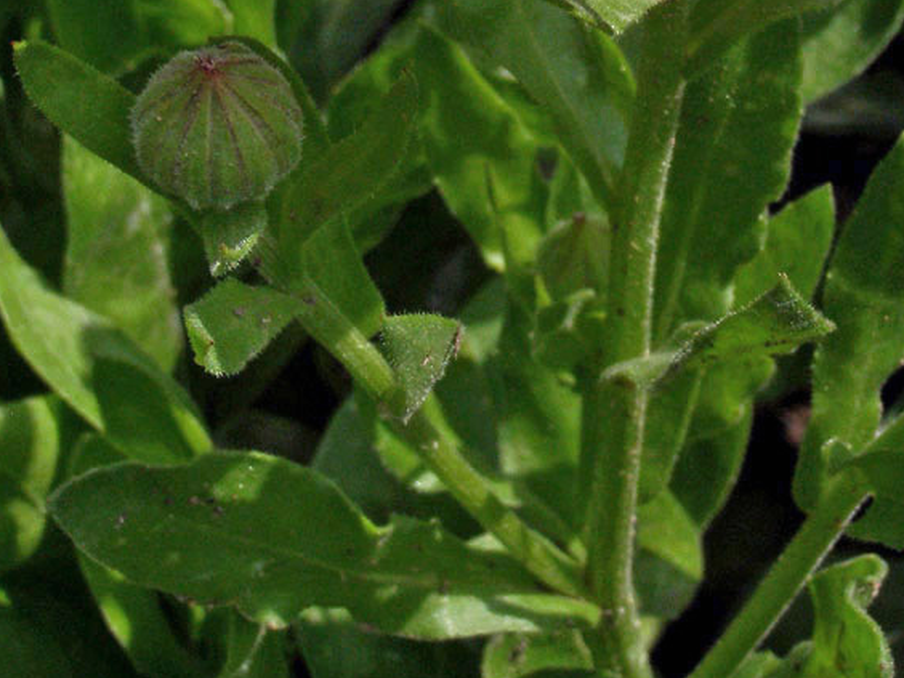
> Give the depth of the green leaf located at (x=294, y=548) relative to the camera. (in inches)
approximately 10.0 in
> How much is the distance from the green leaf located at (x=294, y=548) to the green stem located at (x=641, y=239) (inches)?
approximately 1.7 in
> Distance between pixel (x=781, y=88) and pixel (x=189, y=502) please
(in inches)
approximately 2.4 in
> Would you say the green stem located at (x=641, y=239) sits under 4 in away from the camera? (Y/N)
N
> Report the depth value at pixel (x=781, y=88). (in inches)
approximately 10.5 in
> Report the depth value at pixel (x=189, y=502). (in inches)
approximately 9.8 in
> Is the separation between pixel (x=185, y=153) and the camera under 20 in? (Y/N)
Y
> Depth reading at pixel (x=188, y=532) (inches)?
approximately 9.9 in
